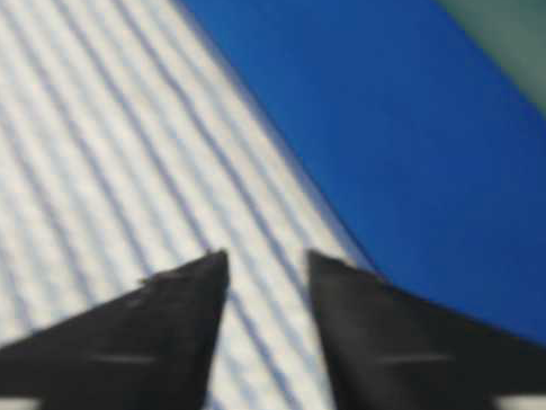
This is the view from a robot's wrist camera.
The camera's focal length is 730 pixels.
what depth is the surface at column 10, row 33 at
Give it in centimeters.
36.8 centimeters

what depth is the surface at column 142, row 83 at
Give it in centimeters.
35.2 centimeters

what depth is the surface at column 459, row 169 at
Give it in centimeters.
32.6 centimeters

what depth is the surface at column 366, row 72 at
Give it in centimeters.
35.4 centimeters

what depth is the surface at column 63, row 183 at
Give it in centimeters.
32.4 centimeters

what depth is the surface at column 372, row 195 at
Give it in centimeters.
32.0 centimeters

